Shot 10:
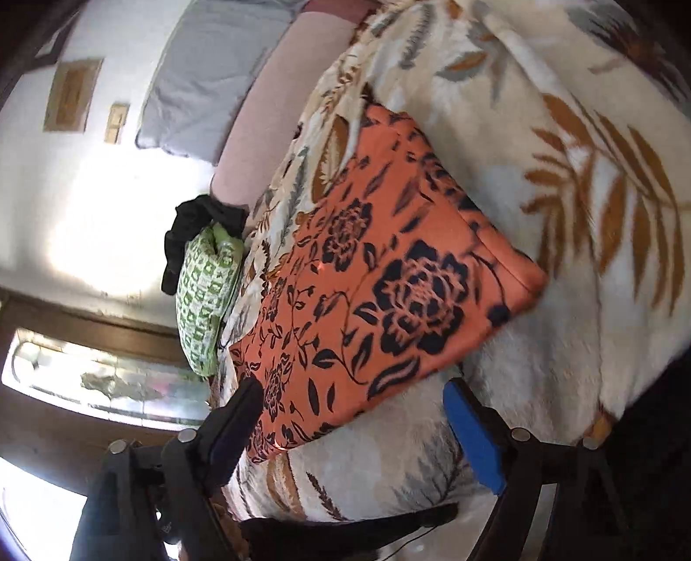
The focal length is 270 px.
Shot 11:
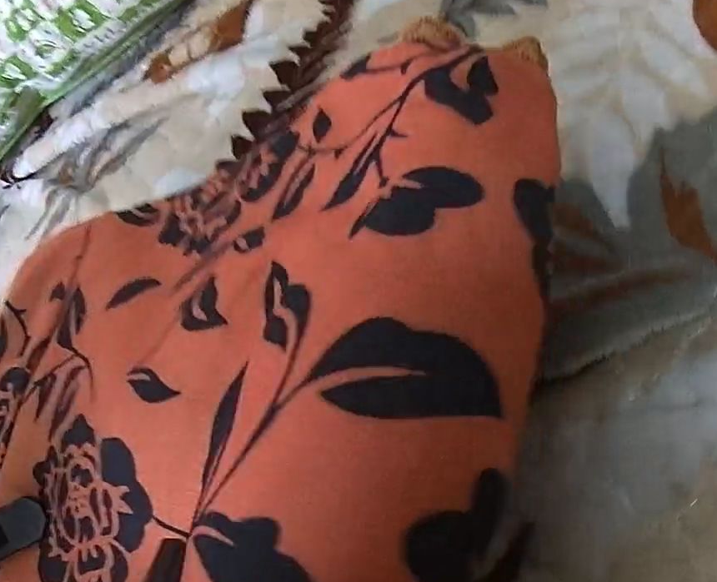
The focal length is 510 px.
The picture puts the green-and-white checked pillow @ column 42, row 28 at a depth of 37 centimeters.
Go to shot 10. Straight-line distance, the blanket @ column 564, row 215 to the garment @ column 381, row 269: 13 centimeters.
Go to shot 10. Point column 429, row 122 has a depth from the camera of 22 centimeters.
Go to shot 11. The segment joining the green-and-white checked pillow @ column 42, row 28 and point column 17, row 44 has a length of 4 centimeters.
